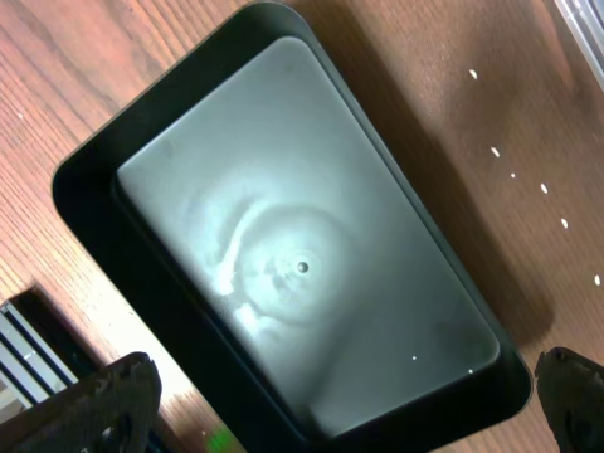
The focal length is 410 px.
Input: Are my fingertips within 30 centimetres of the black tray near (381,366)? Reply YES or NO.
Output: YES
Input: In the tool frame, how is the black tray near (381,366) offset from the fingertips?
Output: right by 2.7 centimetres, then down by 14.1 centimetres, then forward by 14.3 centimetres
